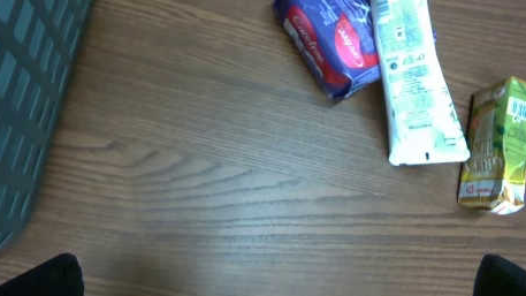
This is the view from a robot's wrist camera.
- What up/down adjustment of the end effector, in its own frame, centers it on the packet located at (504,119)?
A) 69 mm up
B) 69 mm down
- B) 69 mm down
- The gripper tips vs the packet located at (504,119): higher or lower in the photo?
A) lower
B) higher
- A) lower
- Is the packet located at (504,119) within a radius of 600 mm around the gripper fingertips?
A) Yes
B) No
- A) Yes
